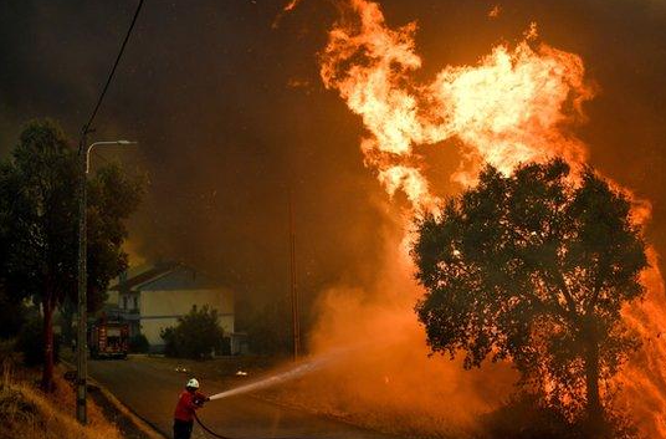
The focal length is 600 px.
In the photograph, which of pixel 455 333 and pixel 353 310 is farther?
pixel 353 310

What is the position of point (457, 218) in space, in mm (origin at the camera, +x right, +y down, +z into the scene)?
(3912, -38, 18816)

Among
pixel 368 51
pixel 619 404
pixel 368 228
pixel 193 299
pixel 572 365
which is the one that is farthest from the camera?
pixel 193 299

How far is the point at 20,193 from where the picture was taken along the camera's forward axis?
24.9m

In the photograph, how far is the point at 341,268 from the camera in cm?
4522

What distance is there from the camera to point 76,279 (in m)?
26.6

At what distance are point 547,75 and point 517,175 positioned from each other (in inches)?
317

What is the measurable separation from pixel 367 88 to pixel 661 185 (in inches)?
1007

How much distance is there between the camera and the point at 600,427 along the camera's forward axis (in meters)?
16.5

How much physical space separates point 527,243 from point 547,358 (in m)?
3.48

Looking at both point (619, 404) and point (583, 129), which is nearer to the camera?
point (619, 404)

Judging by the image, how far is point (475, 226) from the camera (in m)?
18.0

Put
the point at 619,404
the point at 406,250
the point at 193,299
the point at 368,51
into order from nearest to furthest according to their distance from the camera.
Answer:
the point at 619,404 → the point at 368,51 → the point at 406,250 → the point at 193,299

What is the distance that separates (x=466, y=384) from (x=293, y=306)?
12.2 metres

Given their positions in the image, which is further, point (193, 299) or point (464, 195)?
point (193, 299)

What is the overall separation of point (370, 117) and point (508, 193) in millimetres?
10395

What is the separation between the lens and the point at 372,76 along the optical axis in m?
27.4

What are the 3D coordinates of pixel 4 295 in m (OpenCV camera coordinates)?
(-14.36, 3.32, 26.66)

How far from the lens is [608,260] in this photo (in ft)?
55.7

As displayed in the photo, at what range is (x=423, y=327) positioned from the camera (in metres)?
31.4

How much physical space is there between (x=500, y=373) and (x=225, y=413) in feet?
39.2

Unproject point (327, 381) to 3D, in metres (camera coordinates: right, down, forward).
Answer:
(-0.27, 8.15, 30.33)

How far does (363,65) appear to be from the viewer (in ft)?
91.6
